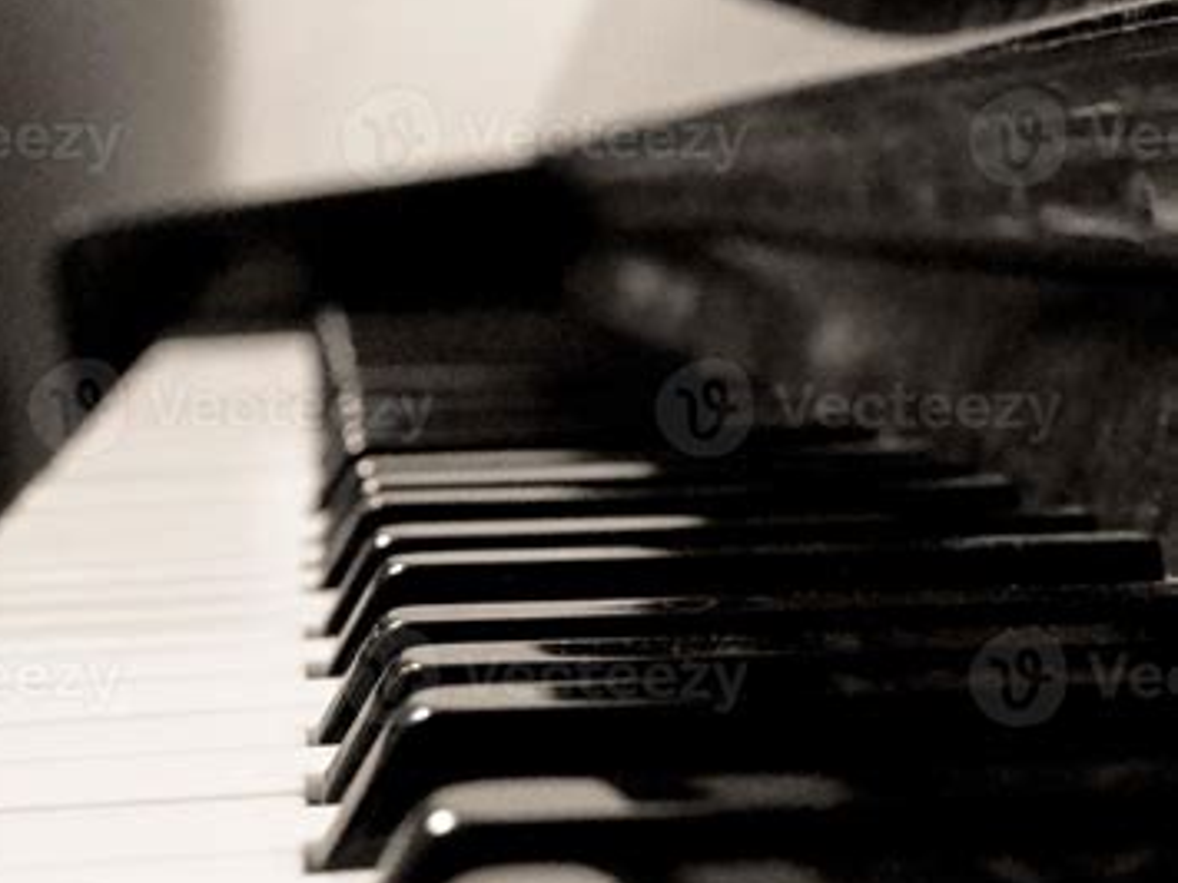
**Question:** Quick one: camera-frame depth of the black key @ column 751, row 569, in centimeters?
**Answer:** Approximately 38.3 centimeters.

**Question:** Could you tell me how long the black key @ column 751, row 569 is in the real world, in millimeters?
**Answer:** Approximately 92 millimeters.

